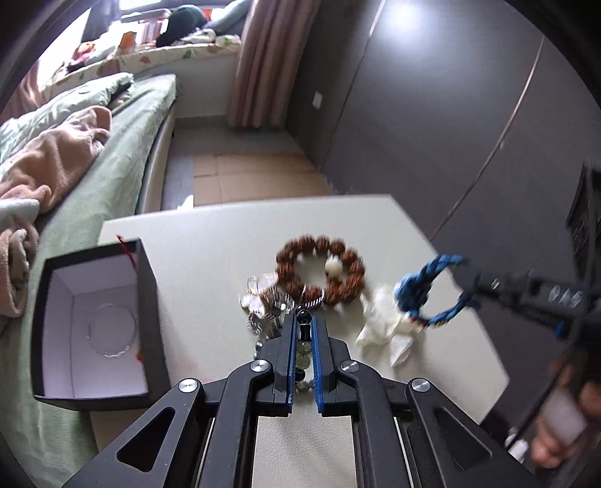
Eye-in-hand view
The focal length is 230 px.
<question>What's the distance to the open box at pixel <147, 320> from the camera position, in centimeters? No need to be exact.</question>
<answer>The open box at pixel <147, 320> sits about 12 cm away.</answer>
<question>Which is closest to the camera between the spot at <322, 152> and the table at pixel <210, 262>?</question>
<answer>Should be the table at pixel <210, 262>.</answer>
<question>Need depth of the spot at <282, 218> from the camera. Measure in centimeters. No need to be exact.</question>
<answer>28 cm from the camera.</answer>
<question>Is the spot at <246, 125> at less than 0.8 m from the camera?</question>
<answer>no</answer>
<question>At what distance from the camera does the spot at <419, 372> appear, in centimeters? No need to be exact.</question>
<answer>About 19 cm from the camera.</answer>
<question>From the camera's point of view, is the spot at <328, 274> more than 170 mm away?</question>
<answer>yes</answer>
